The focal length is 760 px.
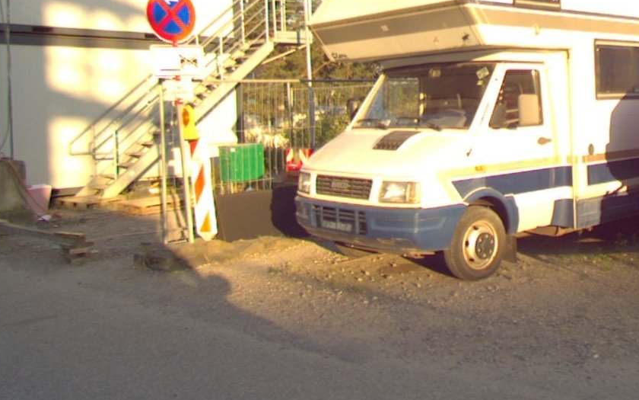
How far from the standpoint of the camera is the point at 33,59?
14143 millimetres

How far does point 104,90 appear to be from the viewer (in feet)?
49.0

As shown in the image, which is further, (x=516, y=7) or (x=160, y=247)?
(x=160, y=247)

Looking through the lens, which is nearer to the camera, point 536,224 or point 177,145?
point 536,224

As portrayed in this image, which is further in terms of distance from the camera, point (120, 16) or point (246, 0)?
point (246, 0)

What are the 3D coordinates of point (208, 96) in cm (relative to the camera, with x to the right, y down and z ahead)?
(-210, -198, 1533)

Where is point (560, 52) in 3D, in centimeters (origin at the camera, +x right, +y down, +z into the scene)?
(240, -141, 722)

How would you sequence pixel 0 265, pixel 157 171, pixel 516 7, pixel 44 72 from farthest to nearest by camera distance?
pixel 157 171, pixel 44 72, pixel 0 265, pixel 516 7

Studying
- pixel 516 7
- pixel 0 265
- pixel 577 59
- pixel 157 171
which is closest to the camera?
pixel 516 7

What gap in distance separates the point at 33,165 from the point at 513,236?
995 cm

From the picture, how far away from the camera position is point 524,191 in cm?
701

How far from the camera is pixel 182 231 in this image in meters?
9.89

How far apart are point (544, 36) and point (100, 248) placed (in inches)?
245

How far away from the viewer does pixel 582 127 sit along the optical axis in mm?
7210

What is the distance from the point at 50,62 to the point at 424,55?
901 centimetres

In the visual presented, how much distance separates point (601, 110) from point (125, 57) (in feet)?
33.8

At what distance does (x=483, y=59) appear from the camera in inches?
275

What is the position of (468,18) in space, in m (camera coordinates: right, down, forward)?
(1.28, -1.51, 6.35)

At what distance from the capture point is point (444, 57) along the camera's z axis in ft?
24.1

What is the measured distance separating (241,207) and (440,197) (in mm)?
3366

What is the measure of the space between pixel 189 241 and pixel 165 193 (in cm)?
517

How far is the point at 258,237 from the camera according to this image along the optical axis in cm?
919

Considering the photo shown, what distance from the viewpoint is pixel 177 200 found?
13431 millimetres
